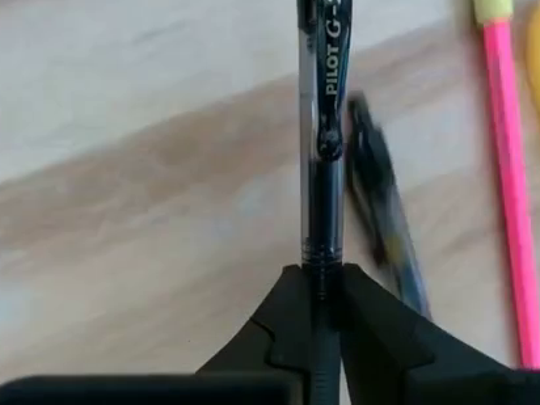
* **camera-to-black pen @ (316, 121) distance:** 8.8 cm
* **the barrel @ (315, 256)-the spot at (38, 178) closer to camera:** the barrel @ (315, 256)
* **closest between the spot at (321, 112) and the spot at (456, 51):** the spot at (321, 112)
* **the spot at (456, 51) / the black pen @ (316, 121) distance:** 7.7 cm
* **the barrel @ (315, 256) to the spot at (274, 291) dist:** 1.2 cm
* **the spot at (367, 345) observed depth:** 7.3 cm
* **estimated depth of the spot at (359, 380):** 7.9 cm
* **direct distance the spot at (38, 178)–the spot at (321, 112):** 8.5 cm
